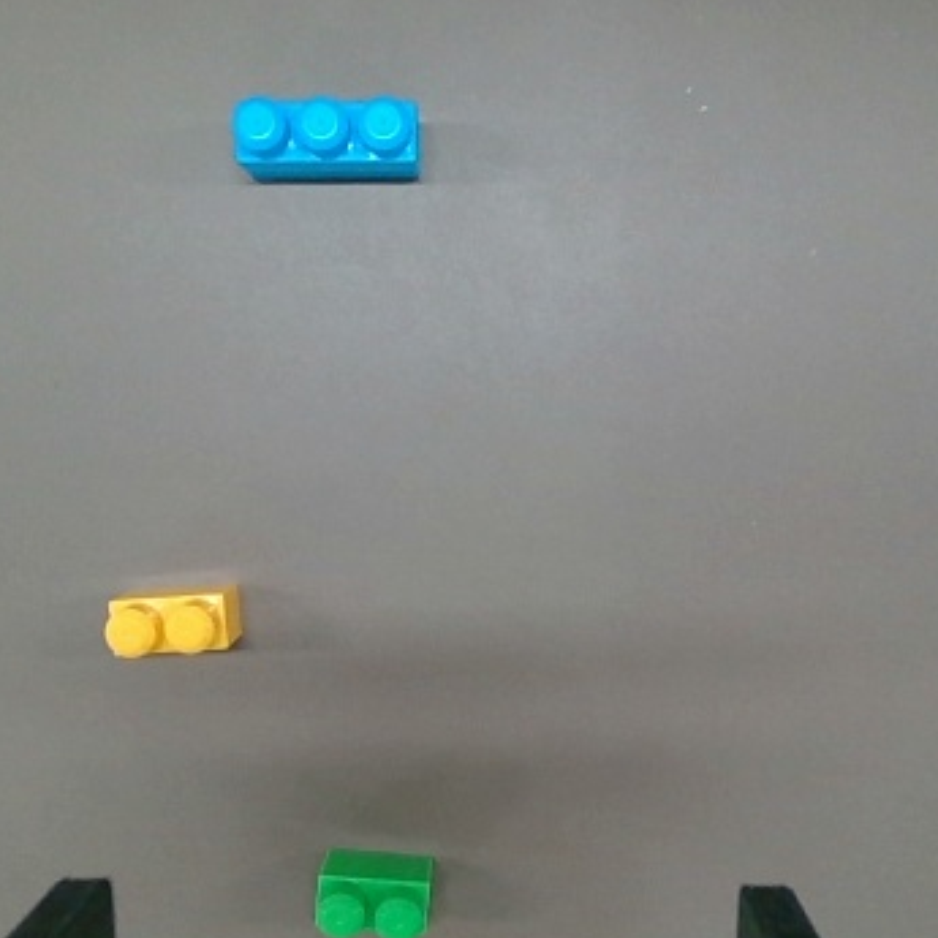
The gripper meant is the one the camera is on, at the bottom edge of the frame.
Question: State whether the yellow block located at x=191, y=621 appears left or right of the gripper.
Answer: Looks like left.

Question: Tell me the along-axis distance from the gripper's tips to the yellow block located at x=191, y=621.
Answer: Approximately 39.2 centimetres.

